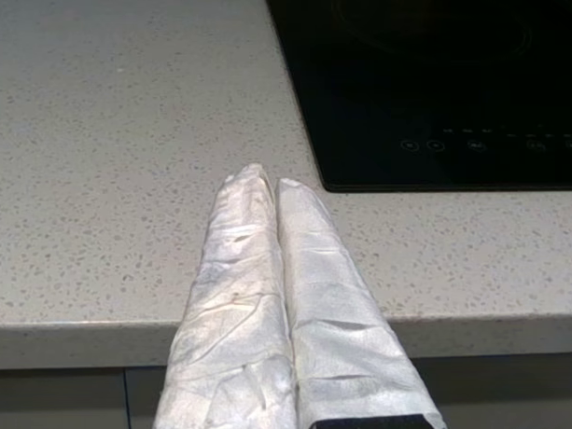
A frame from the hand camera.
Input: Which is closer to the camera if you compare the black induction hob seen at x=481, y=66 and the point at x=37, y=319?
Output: the point at x=37, y=319
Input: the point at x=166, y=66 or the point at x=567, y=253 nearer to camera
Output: the point at x=567, y=253
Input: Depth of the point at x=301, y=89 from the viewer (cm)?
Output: approximately 49 cm
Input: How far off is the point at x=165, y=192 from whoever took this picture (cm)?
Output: approximately 38 cm
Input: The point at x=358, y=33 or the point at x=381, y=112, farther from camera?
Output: the point at x=358, y=33
